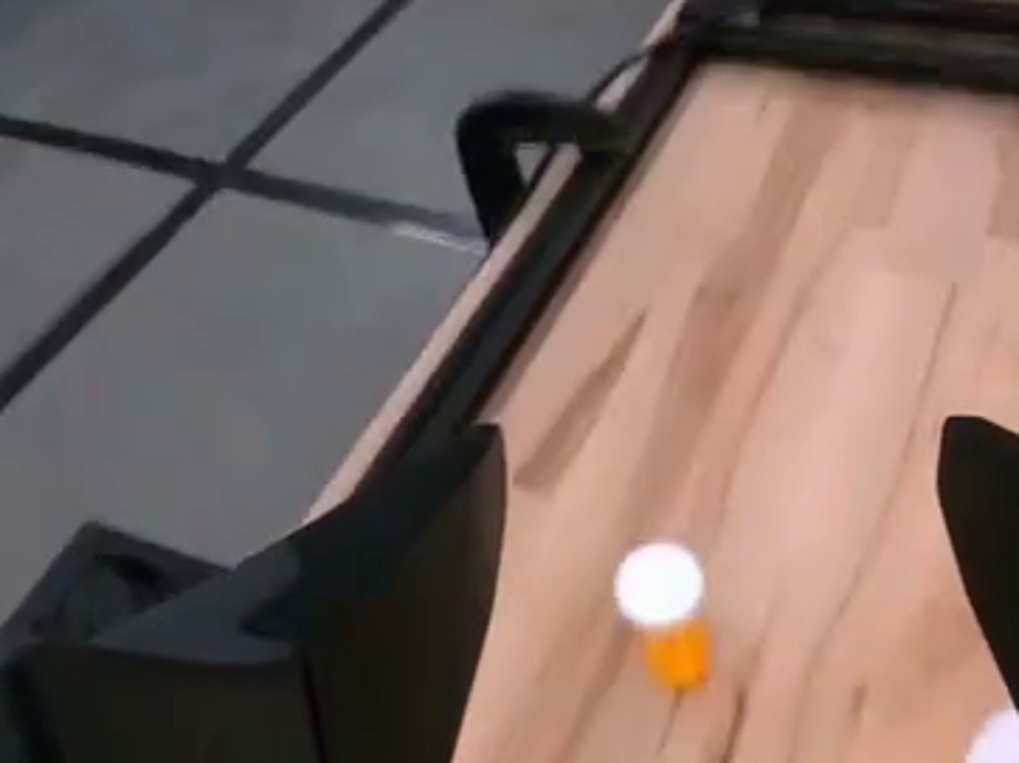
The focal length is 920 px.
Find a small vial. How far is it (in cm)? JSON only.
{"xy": [660, 587], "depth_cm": 26.7}
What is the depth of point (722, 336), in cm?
40.9
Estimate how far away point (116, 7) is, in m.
2.597
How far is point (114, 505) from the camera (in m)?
1.418
